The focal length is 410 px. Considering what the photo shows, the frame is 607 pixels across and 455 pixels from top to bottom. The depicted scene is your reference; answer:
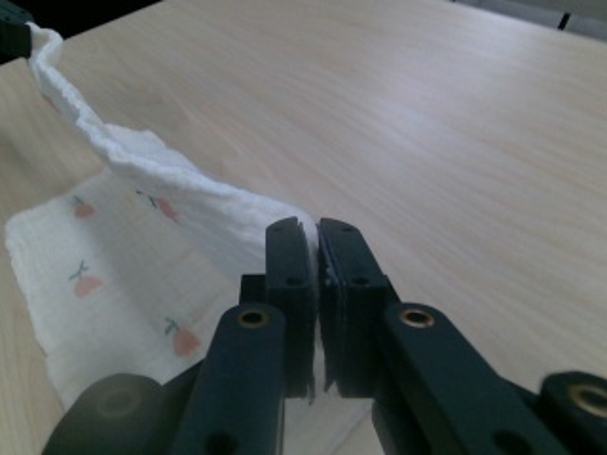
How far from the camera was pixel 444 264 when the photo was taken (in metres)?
0.251

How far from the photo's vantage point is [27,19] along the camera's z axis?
25.1 centimetres

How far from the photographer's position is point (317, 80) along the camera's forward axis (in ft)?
1.302

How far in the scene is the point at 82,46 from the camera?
0.500 m

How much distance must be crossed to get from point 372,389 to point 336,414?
0.434ft

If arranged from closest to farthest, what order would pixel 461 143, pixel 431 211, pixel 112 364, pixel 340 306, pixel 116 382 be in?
pixel 116 382
pixel 340 306
pixel 112 364
pixel 431 211
pixel 461 143

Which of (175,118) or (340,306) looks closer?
(340,306)

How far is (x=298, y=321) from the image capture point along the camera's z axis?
7.7 cm

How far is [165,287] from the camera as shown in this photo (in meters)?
0.250

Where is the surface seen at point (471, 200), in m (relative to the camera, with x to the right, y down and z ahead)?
(0.111, -0.018, 0.284)

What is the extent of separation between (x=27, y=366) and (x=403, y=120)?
317 millimetres

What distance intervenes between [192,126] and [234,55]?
0.128 meters

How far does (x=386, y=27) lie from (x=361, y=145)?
0.209 meters

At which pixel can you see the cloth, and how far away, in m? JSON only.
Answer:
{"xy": [118, 275], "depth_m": 0.258}

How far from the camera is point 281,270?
3.23 inches

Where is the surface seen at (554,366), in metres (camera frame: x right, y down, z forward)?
(0.122, 0.068, 0.209)

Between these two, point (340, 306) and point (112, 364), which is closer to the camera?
point (340, 306)

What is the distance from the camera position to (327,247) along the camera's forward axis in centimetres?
9.4
